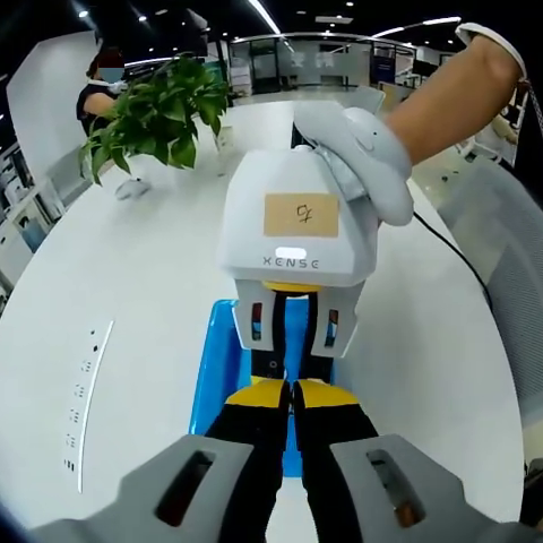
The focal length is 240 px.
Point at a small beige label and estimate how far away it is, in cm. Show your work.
Pixel: (301, 215)
Endpoints: (265, 215), (337, 215)
Size in the image = 337 − 265 = 72 px
True size ≈ 2.5 cm
Depth = focal length × true size / size in the image = 240 × 2.5 / 72 = 8.3 cm
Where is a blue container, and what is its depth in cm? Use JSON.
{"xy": [225, 364], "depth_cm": 24.0}
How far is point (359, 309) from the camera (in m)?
0.289
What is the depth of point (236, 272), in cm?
8.6
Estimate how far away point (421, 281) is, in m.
0.309
